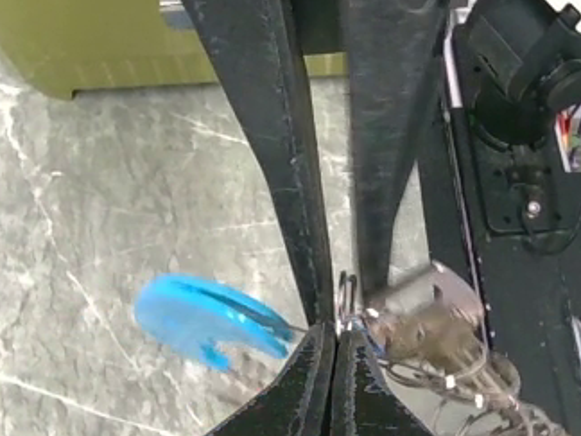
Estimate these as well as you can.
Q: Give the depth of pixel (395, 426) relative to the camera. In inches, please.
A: 3.6
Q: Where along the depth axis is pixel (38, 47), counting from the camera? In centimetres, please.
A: 52.2
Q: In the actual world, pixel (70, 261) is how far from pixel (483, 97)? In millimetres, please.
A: 334
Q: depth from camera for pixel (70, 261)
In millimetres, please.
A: 530
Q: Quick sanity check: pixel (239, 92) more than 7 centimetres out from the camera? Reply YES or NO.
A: YES
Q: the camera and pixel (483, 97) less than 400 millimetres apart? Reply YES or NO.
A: NO
